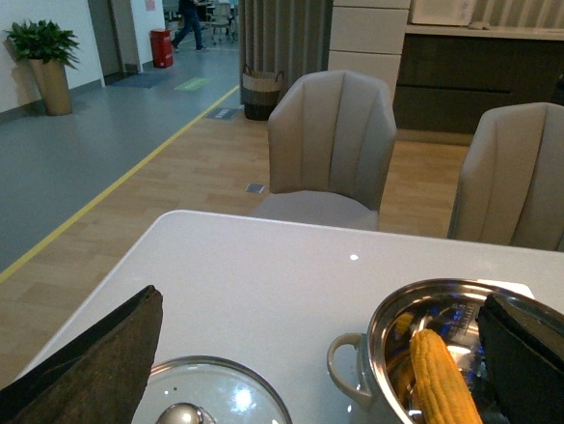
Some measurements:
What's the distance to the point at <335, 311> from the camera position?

About 603 millimeters

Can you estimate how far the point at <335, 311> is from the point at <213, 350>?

About 198 millimeters

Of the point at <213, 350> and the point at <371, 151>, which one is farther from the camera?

The point at <371, 151>

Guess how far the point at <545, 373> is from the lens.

About 76 millimeters

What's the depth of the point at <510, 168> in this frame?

About 1104 millimeters

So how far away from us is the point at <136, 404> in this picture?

About 87 millimeters

